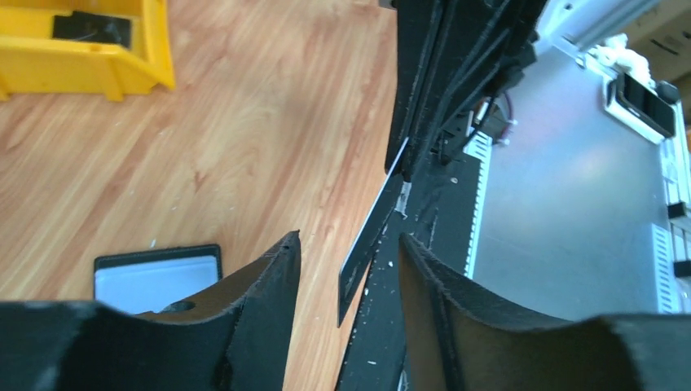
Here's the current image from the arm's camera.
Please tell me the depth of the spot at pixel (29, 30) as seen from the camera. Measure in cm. About 34.4 cm.
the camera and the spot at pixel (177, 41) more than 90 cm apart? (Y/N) N.
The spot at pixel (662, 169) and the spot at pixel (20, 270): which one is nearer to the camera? The spot at pixel (20, 270).
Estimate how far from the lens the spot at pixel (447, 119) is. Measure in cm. About 16.9 cm.
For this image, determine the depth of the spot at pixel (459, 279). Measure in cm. About 9.7 cm.
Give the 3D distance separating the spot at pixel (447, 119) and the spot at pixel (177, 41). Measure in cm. About 36.4 cm.
